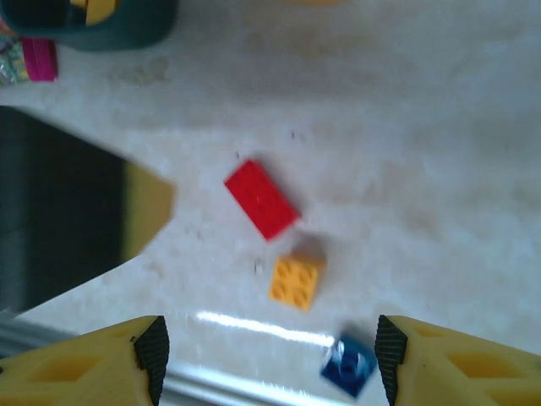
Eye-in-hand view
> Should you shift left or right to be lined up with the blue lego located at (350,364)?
right
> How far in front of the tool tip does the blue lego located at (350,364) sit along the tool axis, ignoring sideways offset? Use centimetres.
9.8 centimetres
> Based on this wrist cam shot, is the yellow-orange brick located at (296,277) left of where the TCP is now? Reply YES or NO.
NO
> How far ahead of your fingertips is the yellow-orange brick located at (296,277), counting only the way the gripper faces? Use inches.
4.8 inches
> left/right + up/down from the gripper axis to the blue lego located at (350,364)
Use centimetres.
5.8 centimetres right, 13.6 centimetres down
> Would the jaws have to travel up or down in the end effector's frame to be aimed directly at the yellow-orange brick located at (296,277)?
down
